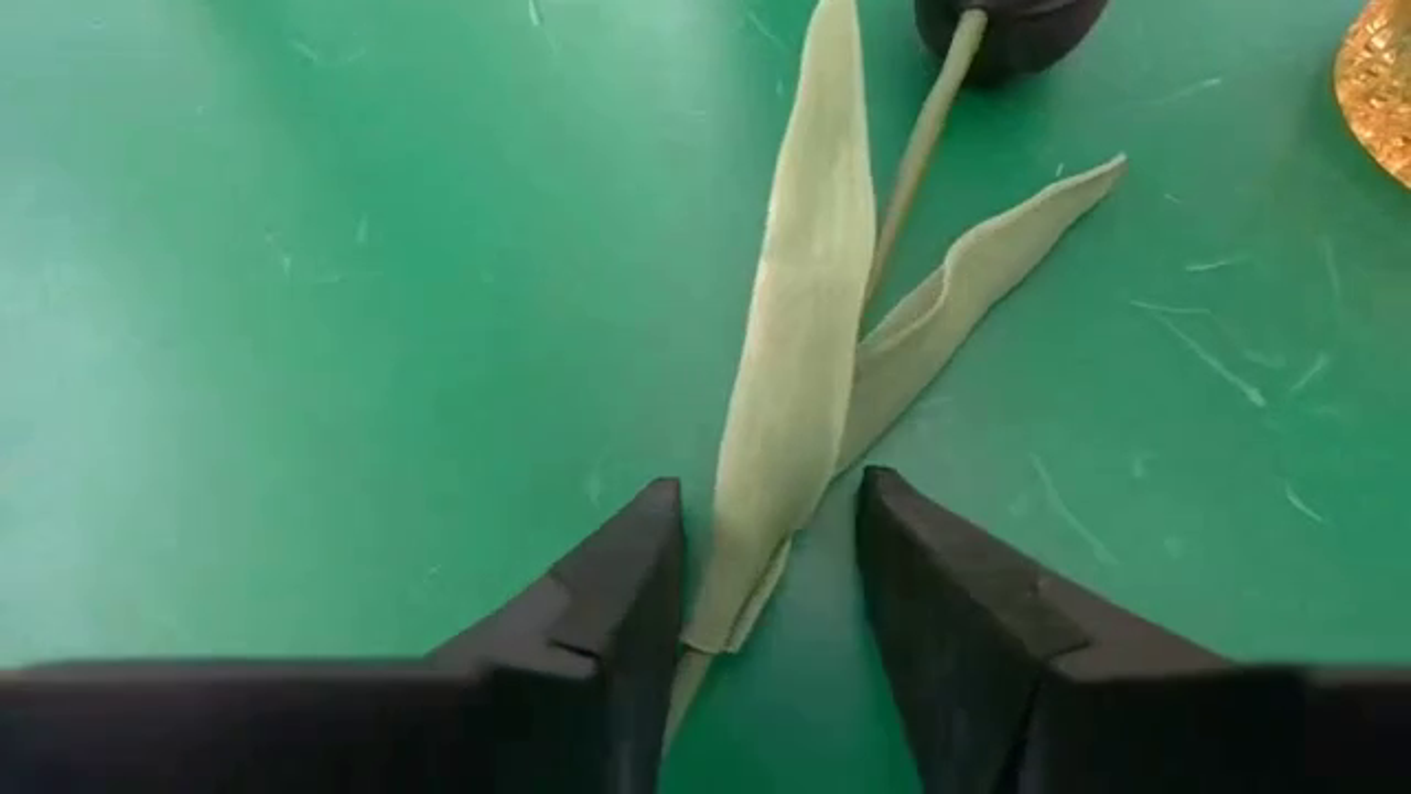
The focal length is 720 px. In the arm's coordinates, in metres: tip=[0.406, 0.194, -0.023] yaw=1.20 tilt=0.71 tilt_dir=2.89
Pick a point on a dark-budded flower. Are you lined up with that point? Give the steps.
Dark-budded flower: at (796, 373)
Where the gripper would land if lowered straight down: (775, 520)
Error right in the image ≈ 0.003 m
Error up in the image ≈ 0.016 m
Image right, in the arm's axes = (cos(yaw), sin(yaw)) = (cos(1.20), sin(1.20)) = (0.362, 0.932)
Image up, in the arm's axes = (-sin(yaw), cos(yaw)) = (-0.932, 0.362)
Move = error right × image right + error up × image up = 0.003 × (0.362, 0.932) + 0.016 × (-0.932, 0.362) = (-0.014, 0.009) m
Goal = tip + move = (0.406, 0.194) + (-0.014, 0.009) = (0.392, 0.203) m
Length of the move = √((-0.014)² + 0.009²) = 0.017 m
Lined up (within 0.02 m)? 0.017 < 0.02, so yes
